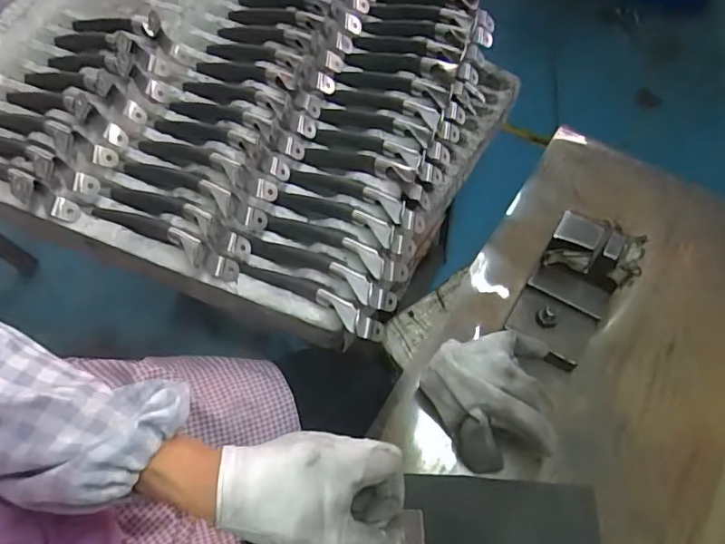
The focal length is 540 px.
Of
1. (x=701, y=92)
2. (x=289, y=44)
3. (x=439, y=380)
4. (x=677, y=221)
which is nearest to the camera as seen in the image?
(x=439, y=380)

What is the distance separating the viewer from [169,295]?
1.237 metres

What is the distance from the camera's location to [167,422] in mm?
324

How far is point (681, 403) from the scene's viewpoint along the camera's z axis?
1.361 ft

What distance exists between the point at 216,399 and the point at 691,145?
1985mm

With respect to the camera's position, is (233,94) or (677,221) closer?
(677,221)

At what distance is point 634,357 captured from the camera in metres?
0.429

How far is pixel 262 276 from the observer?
57.5 centimetres

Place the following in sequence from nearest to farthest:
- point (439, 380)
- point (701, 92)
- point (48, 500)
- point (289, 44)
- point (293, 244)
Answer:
point (48, 500) < point (439, 380) < point (293, 244) < point (289, 44) < point (701, 92)

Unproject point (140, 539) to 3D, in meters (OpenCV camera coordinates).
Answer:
(-0.181, 0.218, 0.436)

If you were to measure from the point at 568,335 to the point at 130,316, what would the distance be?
107.2cm

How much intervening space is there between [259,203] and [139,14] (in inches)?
12.27

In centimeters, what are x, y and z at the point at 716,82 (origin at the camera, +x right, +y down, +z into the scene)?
(117.6, -63.1, 177.9)

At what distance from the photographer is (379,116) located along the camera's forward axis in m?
0.670

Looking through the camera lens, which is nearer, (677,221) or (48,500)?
(48,500)

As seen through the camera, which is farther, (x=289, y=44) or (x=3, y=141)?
(x=289, y=44)

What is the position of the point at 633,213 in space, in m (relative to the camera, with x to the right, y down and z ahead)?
(0.239, -0.052, 0.474)

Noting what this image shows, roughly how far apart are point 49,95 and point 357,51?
0.390m

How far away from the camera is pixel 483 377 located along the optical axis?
364 millimetres

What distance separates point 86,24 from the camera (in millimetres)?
699

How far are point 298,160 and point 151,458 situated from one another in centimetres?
41.4

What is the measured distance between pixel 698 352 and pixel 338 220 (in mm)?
365

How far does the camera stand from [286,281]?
1.868 ft
